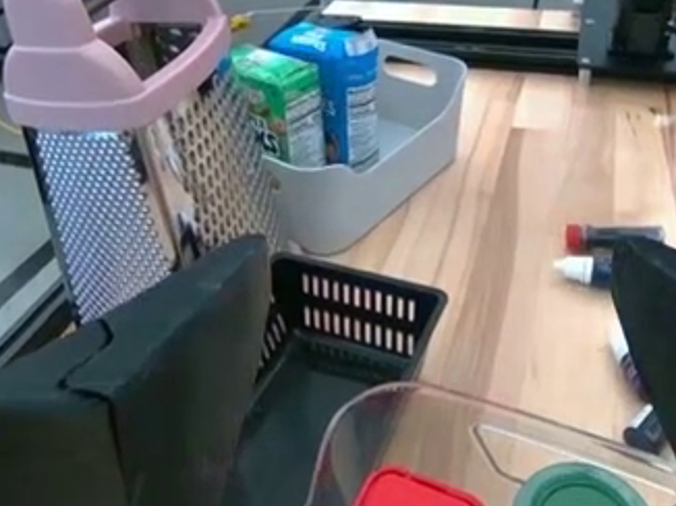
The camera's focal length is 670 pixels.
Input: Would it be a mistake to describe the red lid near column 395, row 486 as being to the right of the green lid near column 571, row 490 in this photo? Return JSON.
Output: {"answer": "yes"}
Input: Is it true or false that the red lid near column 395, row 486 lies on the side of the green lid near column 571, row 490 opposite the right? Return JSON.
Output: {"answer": "true"}
